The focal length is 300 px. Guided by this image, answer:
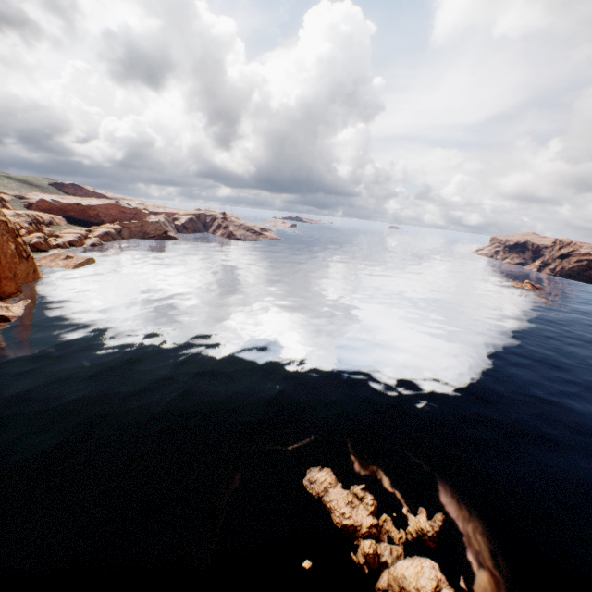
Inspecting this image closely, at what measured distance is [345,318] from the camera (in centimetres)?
5538

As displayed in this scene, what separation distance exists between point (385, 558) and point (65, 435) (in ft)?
83.4

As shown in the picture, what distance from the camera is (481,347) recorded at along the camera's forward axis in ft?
160

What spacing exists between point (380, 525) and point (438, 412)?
15935 mm

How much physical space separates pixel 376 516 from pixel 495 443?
15729mm

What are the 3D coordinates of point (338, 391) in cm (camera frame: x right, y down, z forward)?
(476, 1084, 3350)

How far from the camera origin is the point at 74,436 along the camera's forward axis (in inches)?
955

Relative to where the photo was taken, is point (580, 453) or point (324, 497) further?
point (580, 453)

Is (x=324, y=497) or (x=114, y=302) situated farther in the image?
(x=114, y=302)

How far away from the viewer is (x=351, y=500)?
20438mm

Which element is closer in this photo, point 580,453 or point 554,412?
point 580,453

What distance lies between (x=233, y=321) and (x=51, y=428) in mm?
27339

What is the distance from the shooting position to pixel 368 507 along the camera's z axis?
2009 centimetres

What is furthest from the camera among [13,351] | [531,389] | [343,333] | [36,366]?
[343,333]

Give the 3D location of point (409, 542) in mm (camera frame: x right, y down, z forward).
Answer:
(7255, 15784, 18953)

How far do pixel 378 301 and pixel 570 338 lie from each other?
119ft

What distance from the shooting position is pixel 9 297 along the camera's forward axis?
4922 centimetres

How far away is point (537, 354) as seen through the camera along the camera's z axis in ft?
158

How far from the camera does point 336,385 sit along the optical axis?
34.7 m

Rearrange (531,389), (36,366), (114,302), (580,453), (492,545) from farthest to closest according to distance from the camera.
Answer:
(114,302), (531,389), (36,366), (580,453), (492,545)

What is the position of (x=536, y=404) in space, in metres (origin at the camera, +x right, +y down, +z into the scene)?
(28.36, 12.79, 34.84)

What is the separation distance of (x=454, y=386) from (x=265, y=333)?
26759 millimetres

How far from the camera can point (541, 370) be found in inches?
1703
